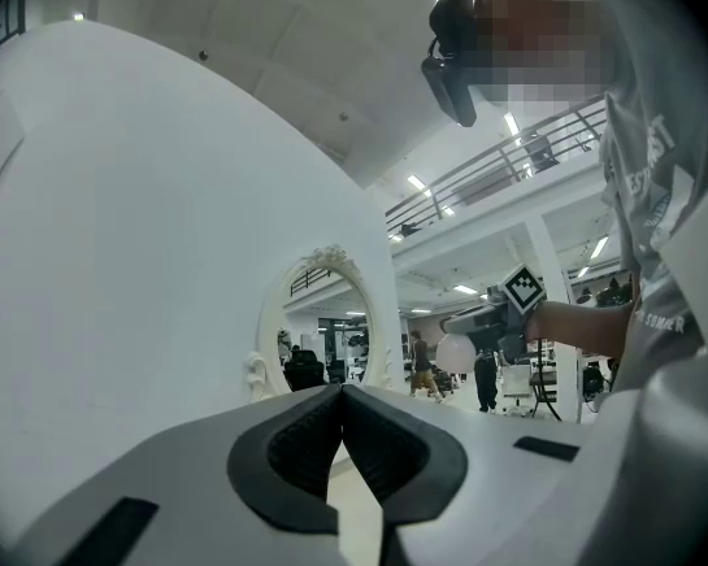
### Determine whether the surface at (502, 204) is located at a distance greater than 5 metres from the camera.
Nope.

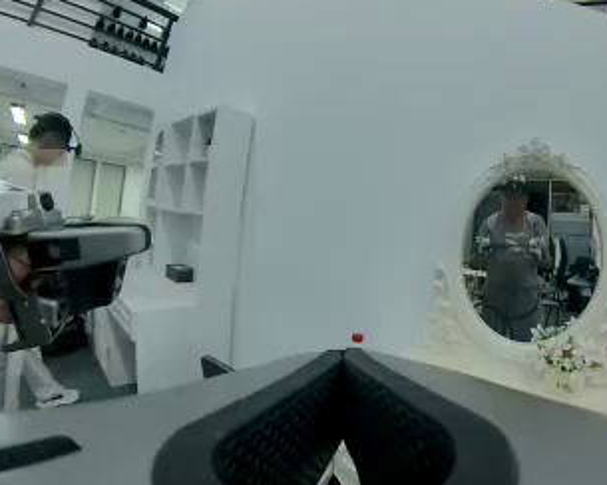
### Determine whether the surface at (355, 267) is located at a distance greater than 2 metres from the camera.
Nope.

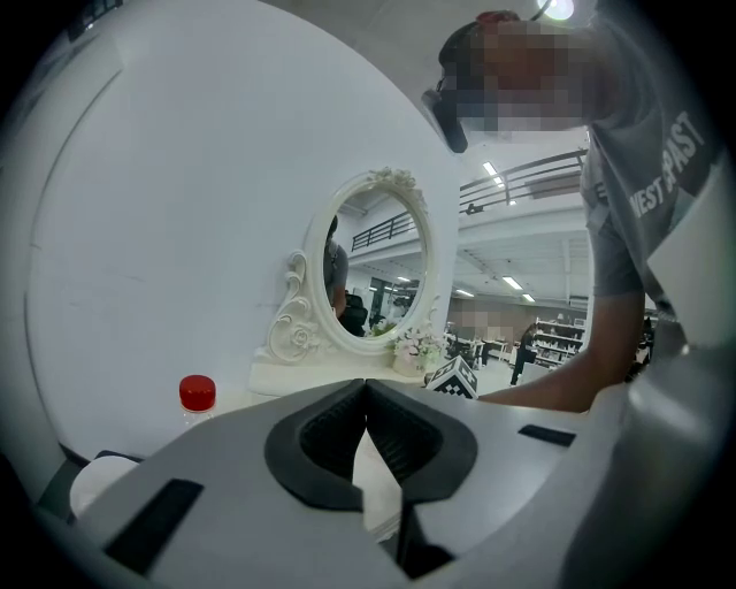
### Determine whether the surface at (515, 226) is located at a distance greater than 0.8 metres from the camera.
Yep.

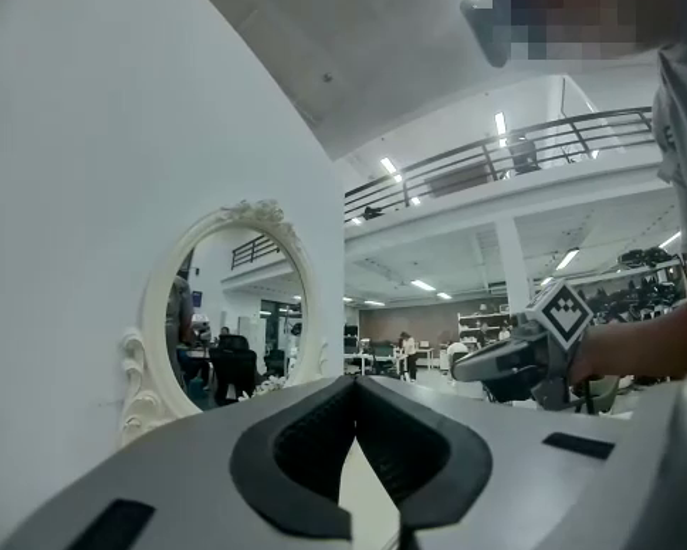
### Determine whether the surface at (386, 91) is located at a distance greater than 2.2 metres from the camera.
Yep.

